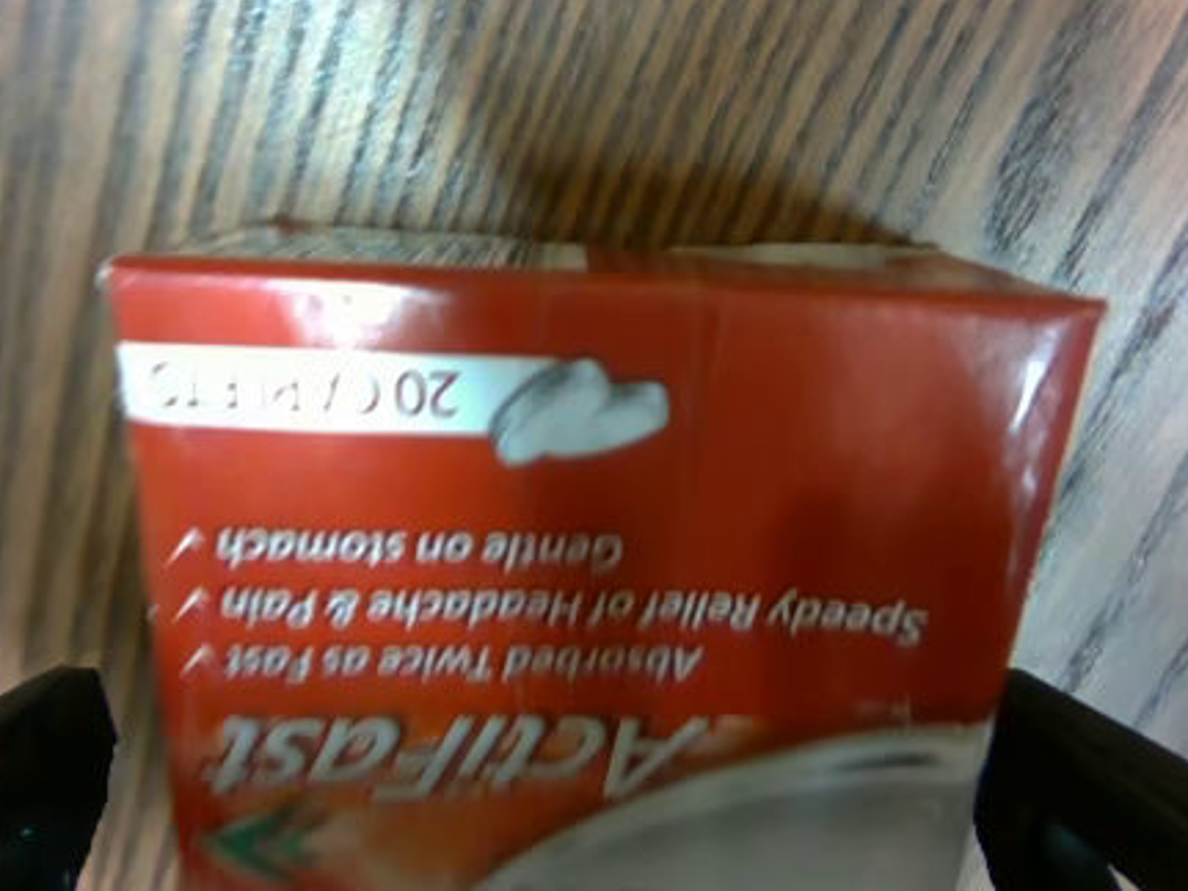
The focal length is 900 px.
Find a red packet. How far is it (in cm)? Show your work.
Pixel: (596, 506)
Edges: (147, 557), (1027, 572)
Span in pixels = √((1027 - 147)² + (572 - 557)²) = 880 px
Physical span ≈ 6.6 cm
Depth = focal length · physical span / span in pixels = 900 · 6.6 / 880 = 6.8 cm
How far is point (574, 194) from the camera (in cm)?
9.0
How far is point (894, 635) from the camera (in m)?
0.07
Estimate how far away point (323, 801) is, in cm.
7.4
